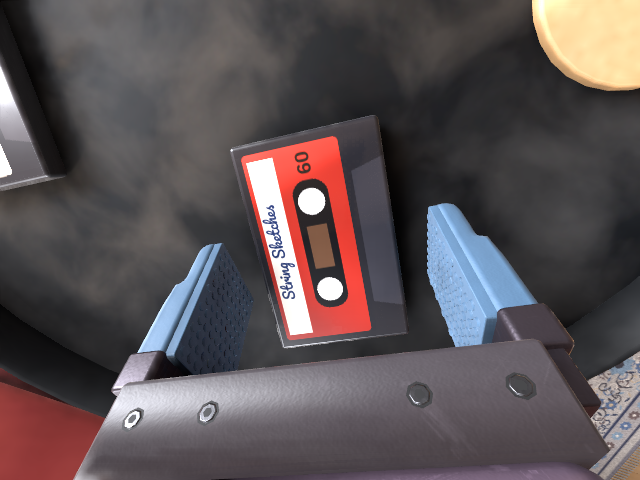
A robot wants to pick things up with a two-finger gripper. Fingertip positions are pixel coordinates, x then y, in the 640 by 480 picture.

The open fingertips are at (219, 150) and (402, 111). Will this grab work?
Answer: No

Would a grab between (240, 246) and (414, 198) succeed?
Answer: Yes

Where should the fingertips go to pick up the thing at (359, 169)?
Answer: [[240, 255], [418, 224]]

